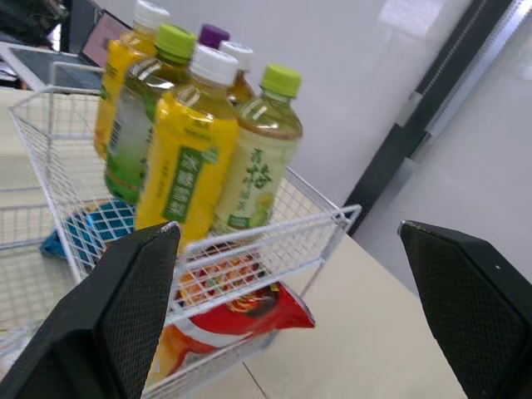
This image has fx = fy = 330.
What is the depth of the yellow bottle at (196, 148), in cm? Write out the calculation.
True size ≈ 6.1 cm
Edge pixels: (152, 140), (232, 156)
Size in pixels = √((232 - 152)² + (156 - 140)²) = 82 px
Depth = focal length × true size / size in pixels = 330 × 6.1 / 82 = 24.5 cm
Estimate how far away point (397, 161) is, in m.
0.742
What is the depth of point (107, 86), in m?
0.304
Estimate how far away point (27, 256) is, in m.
0.396
